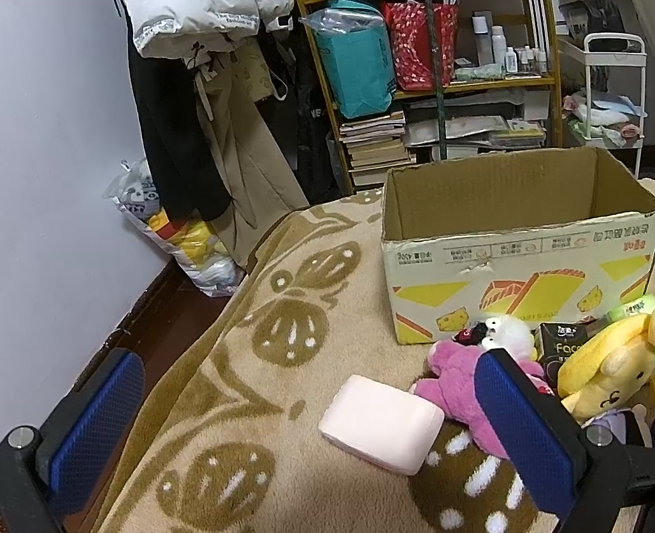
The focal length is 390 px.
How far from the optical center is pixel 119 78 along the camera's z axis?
975 millimetres

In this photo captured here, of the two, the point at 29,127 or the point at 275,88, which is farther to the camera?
the point at 275,88

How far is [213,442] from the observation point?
32.5 centimetres

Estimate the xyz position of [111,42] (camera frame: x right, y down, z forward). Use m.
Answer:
(-0.660, -0.679, 0.928)

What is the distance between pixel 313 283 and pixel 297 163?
79.0 cm

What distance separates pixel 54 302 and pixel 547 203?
107.7 cm

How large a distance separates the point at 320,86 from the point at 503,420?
3.822 feet

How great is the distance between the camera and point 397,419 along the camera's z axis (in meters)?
0.243

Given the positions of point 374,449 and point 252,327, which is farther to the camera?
point 252,327

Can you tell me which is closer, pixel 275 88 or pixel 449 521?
pixel 449 521

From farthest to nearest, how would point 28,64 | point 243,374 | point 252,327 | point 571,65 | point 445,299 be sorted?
point 571,65
point 28,64
point 252,327
point 243,374
point 445,299

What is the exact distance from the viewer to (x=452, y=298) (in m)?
0.307

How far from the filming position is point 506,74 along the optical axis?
3.088 feet

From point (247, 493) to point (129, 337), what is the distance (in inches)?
38.42

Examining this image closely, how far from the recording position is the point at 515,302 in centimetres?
29.7

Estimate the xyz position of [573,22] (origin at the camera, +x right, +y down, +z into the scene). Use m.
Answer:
(0.690, -0.648, 0.766)

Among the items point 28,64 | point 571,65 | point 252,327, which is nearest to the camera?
point 252,327

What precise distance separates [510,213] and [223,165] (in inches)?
33.38

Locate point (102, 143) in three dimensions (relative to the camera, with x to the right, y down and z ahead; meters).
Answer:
(-0.646, -0.347, 0.958)

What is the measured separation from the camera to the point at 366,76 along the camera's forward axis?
939 millimetres

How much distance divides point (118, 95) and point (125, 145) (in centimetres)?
15.9

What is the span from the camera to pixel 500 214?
39.9 cm

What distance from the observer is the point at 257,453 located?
0.310 meters
